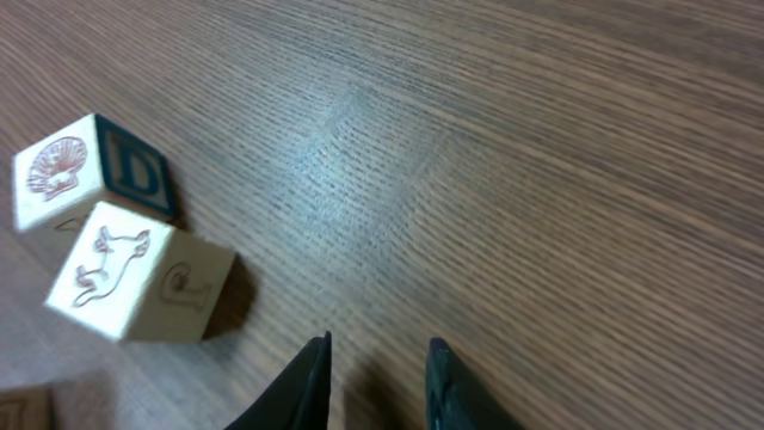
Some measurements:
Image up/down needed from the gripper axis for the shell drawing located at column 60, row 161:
up
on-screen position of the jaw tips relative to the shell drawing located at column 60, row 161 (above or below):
below
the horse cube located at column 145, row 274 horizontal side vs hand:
left
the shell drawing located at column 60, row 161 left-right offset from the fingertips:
left 3.8 in
